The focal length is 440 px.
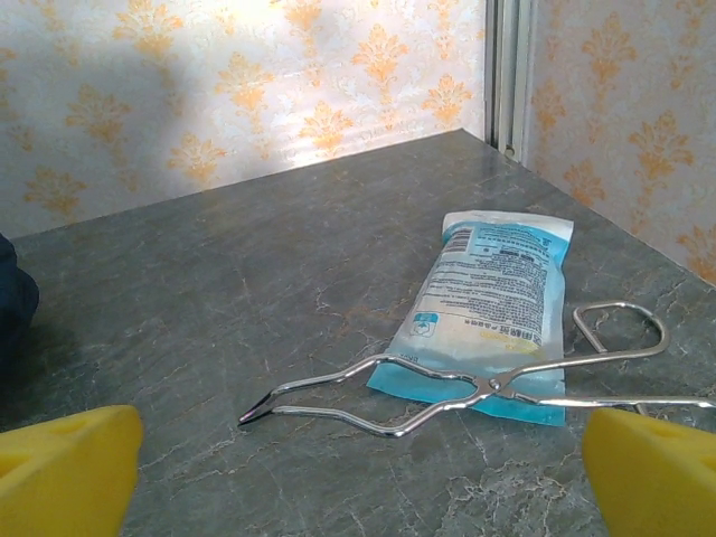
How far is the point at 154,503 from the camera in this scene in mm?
196

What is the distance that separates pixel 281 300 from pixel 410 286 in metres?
0.089

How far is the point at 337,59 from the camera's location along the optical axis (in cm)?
44.5

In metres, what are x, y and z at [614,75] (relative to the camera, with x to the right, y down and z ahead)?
(0.213, -0.160, 0.366)

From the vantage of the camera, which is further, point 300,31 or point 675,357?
point 300,31

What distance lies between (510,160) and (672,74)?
0.477ft

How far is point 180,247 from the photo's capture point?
383 millimetres

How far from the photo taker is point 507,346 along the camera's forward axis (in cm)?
23.0

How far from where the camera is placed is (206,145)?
1.490ft

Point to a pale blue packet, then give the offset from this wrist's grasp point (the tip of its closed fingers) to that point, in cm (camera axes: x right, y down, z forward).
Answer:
(492, 313), offset (7.4, -0.7, 15.5)

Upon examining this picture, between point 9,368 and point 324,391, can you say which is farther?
point 9,368

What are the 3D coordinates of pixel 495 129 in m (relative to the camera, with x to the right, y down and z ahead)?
(0.157, -0.160, 0.515)

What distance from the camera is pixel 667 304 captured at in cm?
25.0

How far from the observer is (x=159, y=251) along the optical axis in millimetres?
383

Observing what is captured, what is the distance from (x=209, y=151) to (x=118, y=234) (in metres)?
0.124

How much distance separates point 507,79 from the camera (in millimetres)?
476

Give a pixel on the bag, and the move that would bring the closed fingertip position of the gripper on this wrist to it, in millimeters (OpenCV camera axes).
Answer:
(11, 302), offset (-210, -13, 165)

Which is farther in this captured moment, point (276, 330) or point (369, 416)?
point (276, 330)

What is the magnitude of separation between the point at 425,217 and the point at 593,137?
0.615ft
